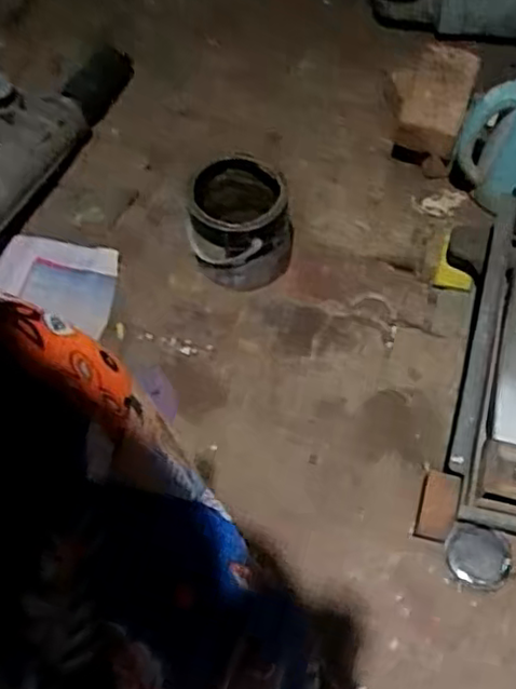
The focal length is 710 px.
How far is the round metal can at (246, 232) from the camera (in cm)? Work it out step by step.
Endpoints: (238, 155), (238, 291)
Actual size: about 21.6 cm
Size in the image = 291 - 155 = 136 px
Depth = focal length * actual size / size in the image = 710 * 21.6 / 136 = 112.8 cm
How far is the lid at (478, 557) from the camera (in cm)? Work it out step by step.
Endpoints: (445, 556), (512, 556)
Actual size: about 9.1 cm
Size in the image = 512 - 445 = 67 px
Depth = focal length * actual size / size in the image = 710 * 9.1 / 67 = 96.4 cm
